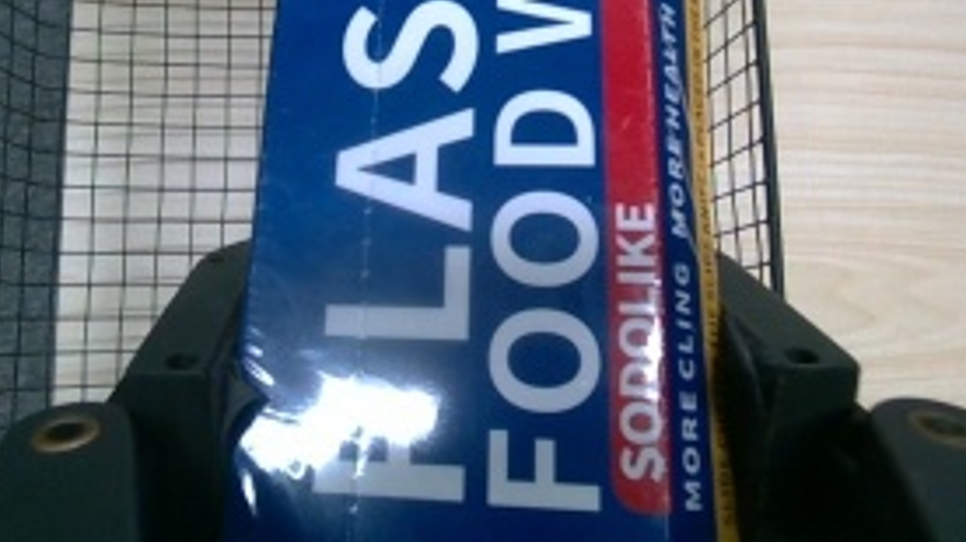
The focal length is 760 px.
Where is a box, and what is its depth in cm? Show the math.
Position in the image: (481, 505)
Endpoints: (253, 243), (705, 243)
Apparent size = 705 - 253 = 452 px
True size: about 4.6 cm
Distance = focal length * true size / apparent size = 760 * 4.6 / 452 = 7.7 cm
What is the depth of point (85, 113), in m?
0.338
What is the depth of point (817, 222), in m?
0.355
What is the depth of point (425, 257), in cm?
7.8
